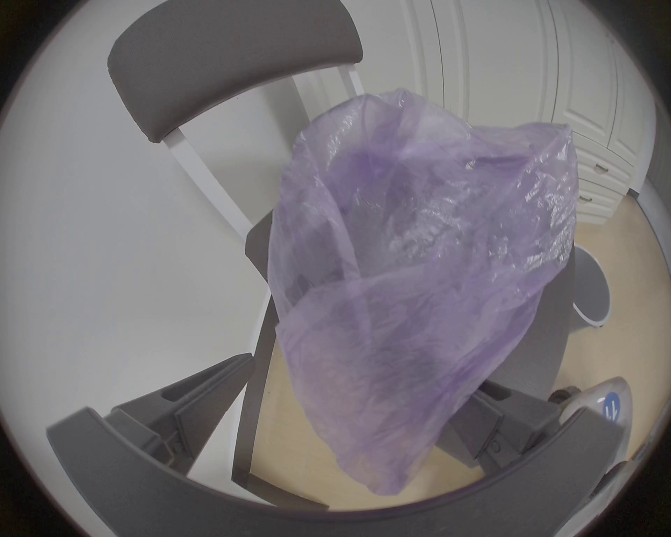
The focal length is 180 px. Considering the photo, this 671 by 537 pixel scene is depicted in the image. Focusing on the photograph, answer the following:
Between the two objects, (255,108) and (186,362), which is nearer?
(186,362)

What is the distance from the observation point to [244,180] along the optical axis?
489 millimetres

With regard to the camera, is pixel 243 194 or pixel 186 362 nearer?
pixel 186 362

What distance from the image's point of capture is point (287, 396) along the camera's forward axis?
502 millimetres

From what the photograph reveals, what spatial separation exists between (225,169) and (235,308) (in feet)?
1.30

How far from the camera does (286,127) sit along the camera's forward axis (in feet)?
2.01

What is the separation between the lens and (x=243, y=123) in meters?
0.44

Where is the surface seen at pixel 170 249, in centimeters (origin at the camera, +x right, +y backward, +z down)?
(-33.8, -29.0, -4.0)

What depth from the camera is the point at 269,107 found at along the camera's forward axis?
1.696ft

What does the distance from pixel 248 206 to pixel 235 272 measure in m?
0.21

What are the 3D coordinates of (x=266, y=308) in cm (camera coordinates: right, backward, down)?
(-23.6, -59.0, 13.8)

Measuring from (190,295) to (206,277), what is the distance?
0.06m

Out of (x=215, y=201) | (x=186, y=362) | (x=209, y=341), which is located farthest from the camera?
(x=209, y=341)

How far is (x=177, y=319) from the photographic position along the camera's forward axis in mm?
301

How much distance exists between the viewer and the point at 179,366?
11.19 inches

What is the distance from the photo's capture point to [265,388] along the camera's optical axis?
1.745 ft

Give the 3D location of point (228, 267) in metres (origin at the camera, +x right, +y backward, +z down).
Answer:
(-0.294, -0.452, -0.003)

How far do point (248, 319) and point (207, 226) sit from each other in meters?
0.30

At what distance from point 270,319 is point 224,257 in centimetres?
26.9

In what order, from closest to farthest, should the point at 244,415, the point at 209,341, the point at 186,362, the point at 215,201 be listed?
the point at 215,201
the point at 186,362
the point at 209,341
the point at 244,415

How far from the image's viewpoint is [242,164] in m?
0.47

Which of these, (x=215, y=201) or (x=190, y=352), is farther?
(x=190, y=352)

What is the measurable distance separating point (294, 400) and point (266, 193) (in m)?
0.70
